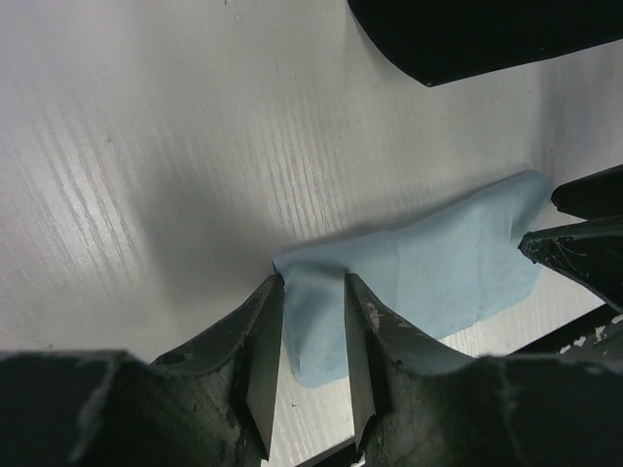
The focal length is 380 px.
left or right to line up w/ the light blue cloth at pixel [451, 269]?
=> right
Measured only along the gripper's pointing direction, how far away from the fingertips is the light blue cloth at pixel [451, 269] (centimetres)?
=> roughly 2.0 centimetres
